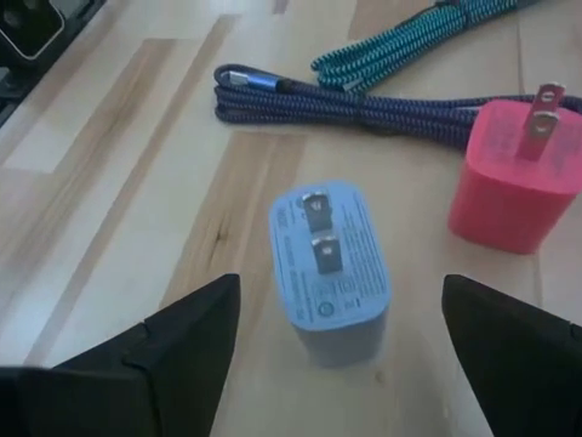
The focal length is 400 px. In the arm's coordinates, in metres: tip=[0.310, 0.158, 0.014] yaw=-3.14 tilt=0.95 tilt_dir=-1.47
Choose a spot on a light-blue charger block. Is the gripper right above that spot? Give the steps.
Light-blue charger block: pixel (329, 270)
Spot straight below the gripper: (344, 288)
Error right in the picture ≈ -0.004 m
Error up in the picture ≈ -0.001 m
Picture right, in the arm's axes = (cos(yaw), sin(yaw)) = (cos(-3.14), sin(-3.14)) = (-1.000, -0.002)
Picture up, in the arm's axes = (-sin(yaw), cos(yaw)) = (0.002, -1.000)
Move = error right * picture right + error up * picture up = -0.004 * (-1.000, -0.002) + (-0.001) * (0.002, -1.000) = (0.004, 0.001) m
Target = tip + move = (0.310, 0.158) + (0.004, 0.001) = (0.314, 0.159) m
Distance to move = sqrt(0.004^2 + 0.001^2) = 0.004 m
Lined up (within 0.02 m)? 0.004 < 0.02, so yes
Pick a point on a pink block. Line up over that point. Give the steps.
Pink block: pixel (519, 176)
Spot straight below the gripper: (344, 288)
Error right in the picture ≈ 0.052 m
Error up in the picture ≈ 0.029 m
Picture right, in the arm's axes = (cos(yaw), sin(yaw)) = (cos(-3.14), sin(-3.14)) = (-1.000, -0.002)
Picture up, in the arm's axes = (-sin(yaw), cos(yaw)) = (0.002, -1.000)
Move = error right * picture right + error up * picture up = 0.052 * (-1.000, -0.002) + 0.029 * (0.002, -1.000) = (-0.052, -0.029) m
Target = tip + move = (0.310, 0.158) + (-0.052, -0.029) = (0.258, 0.129) m
Distance to move = sqrt((-0.052)^2 + (-0.029)^2) = 0.060 m
Lined up before moving (within 0.02 m)? 0.060 >= 0.02, so no
